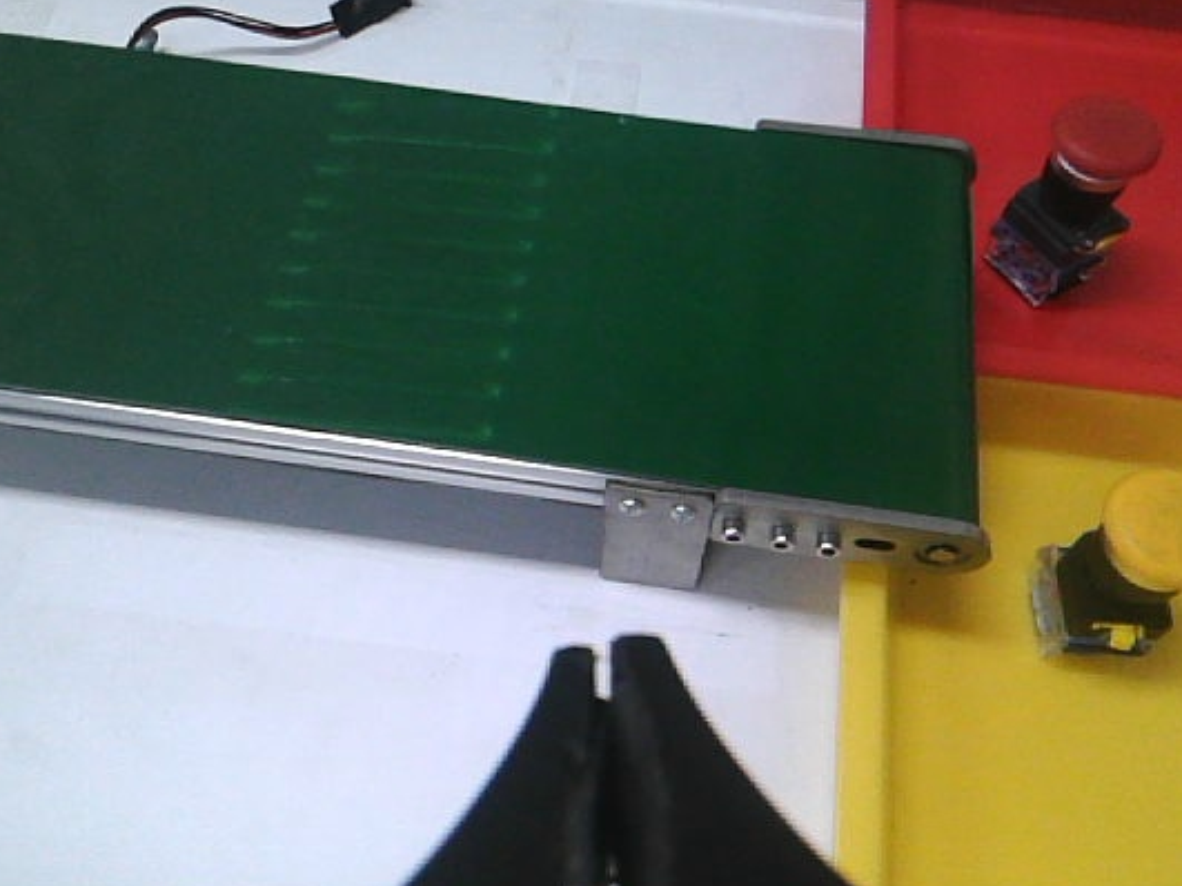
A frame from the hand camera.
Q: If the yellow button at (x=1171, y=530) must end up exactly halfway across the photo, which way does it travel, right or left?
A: left
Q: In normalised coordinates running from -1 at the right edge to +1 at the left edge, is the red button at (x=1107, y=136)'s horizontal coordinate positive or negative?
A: negative
